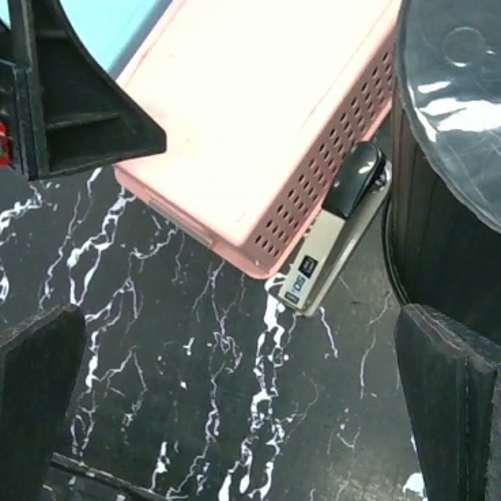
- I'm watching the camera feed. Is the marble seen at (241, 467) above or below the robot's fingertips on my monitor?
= below
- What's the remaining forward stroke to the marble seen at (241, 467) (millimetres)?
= 66
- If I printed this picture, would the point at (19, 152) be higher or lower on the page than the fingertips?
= higher
